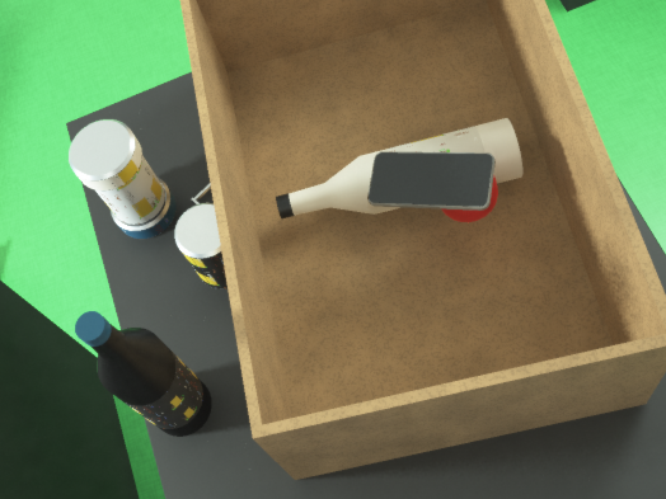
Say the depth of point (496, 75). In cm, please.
123.7 centimetres.

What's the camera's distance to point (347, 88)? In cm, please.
126.4 centimetres.

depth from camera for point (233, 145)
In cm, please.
116.8 centimetres.

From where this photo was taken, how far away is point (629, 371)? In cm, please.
90.0 centimetres.

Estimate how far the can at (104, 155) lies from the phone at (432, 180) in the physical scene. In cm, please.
38.7 centimetres.

